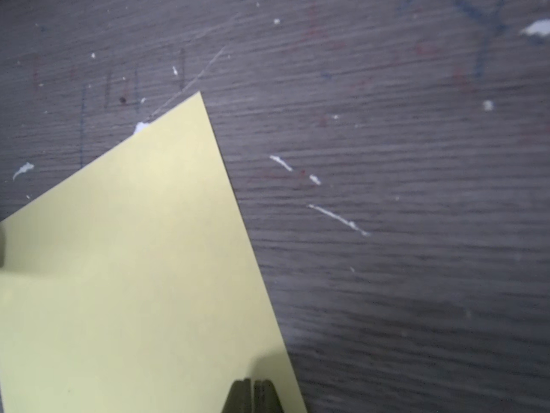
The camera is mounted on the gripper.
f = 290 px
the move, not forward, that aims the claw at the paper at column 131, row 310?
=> left by 5.2 cm and up by 0.9 cm
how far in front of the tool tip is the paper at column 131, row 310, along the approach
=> around 2.7 cm
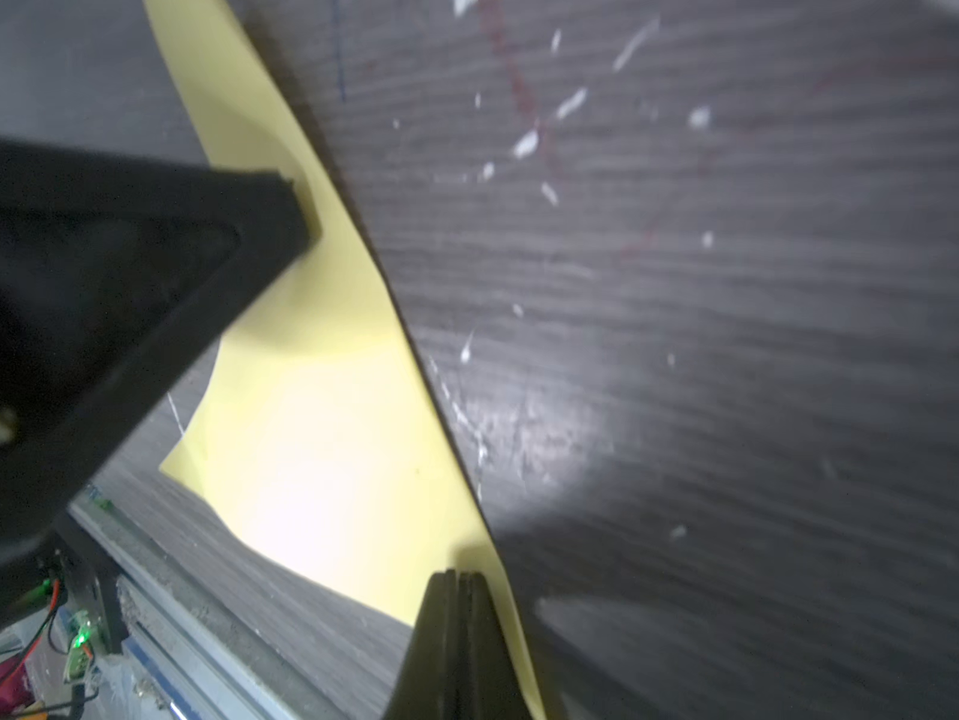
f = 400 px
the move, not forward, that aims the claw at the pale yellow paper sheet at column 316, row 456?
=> left by 4.5 cm and up by 1.2 cm
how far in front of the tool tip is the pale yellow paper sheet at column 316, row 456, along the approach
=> around 3.1 cm
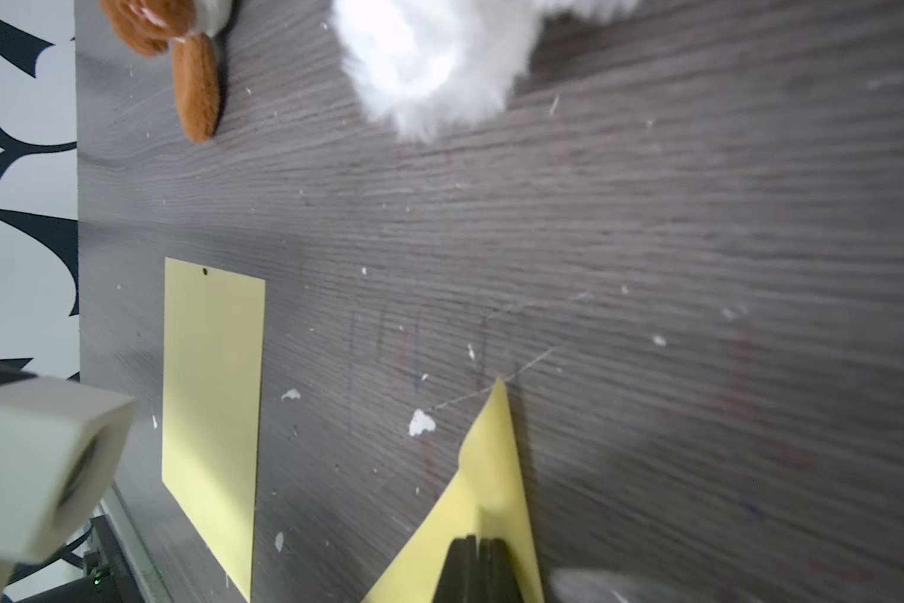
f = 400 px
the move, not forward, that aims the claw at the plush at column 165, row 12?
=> left by 13.3 cm and up by 12.4 cm
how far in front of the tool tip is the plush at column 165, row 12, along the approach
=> around 13.4 cm
